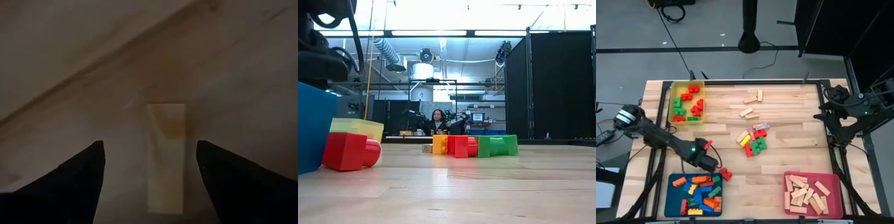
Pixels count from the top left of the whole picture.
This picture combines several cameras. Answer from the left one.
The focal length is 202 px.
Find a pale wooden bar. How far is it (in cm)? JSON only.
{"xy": [166, 156], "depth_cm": 14.6}
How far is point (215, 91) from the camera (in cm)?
13.2
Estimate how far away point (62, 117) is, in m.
0.15
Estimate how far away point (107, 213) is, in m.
0.16
